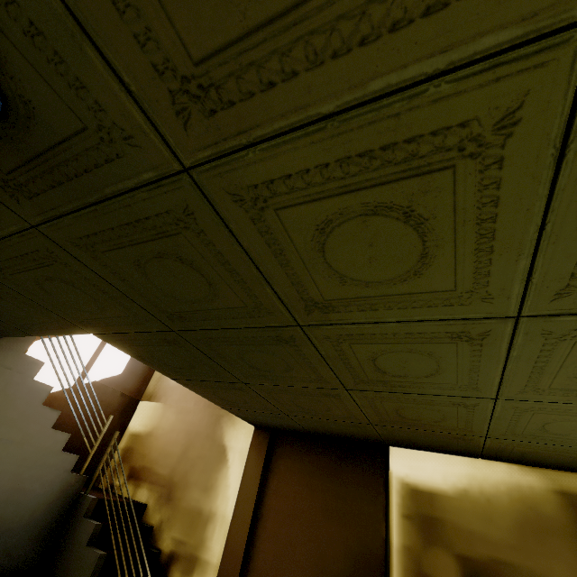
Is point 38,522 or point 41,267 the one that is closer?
point 41,267

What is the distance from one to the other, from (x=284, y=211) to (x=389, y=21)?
1.81 ft

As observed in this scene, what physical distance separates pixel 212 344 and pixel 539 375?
2.00 m

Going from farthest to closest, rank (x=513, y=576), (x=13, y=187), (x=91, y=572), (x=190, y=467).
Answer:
(x=190, y=467) → (x=91, y=572) → (x=513, y=576) → (x=13, y=187)

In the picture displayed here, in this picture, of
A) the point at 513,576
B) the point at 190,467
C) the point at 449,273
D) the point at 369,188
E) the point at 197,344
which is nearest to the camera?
the point at 369,188

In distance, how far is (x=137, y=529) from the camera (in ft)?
11.0

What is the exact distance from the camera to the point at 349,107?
2.41 feet

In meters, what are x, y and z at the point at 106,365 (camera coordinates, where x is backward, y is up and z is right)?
(-5.43, -1.45, -3.42)

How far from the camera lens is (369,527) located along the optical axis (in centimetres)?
328

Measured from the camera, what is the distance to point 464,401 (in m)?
2.03

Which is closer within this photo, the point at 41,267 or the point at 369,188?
the point at 369,188

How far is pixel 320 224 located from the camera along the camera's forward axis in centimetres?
102

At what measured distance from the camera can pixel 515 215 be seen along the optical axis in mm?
847

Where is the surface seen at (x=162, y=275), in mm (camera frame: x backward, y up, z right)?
(-1511, 68, -659)

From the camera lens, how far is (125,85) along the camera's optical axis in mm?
778

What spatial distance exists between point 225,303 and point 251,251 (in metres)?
0.50

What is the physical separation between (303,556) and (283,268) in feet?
12.6

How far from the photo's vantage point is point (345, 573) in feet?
10.3

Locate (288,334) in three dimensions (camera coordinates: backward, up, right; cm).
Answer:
(-176, -28, 0)

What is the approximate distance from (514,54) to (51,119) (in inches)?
48.9

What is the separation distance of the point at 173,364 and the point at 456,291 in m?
2.49

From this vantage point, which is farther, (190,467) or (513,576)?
(190,467)

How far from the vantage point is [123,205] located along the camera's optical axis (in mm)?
1150
